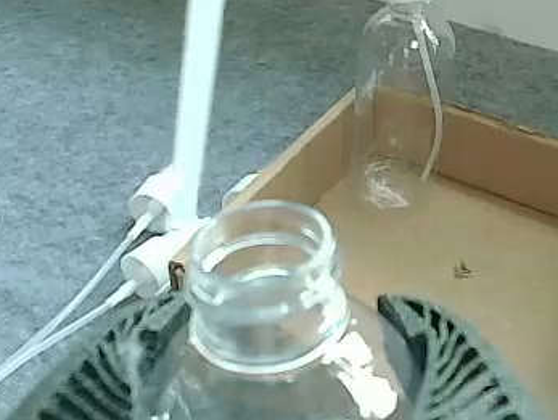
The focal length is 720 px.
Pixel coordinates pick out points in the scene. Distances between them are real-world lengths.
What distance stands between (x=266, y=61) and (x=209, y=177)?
0.384 feet

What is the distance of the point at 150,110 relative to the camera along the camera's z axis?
41.5cm

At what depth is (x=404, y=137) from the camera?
0.325 metres

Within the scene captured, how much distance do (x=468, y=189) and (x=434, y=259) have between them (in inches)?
2.08

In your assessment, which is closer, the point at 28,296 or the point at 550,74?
the point at 28,296

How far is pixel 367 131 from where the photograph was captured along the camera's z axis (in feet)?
1.083

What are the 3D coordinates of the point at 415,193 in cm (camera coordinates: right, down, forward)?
(6.6, -0.8, 34.9)

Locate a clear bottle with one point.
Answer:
(266, 293)

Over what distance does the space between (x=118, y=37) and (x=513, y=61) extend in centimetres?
25.7

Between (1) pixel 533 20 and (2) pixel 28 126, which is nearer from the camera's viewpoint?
(2) pixel 28 126

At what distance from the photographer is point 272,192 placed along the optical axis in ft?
1.007

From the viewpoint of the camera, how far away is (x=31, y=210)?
0.353m

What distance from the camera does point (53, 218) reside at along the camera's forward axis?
34.9 centimetres

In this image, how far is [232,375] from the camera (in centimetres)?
10.1

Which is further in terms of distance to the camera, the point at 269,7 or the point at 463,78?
the point at 269,7

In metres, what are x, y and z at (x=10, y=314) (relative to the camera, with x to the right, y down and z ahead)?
(-0.109, 0.042, 0.306)

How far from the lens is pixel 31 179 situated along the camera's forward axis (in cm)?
37.0

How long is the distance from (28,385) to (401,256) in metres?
0.159
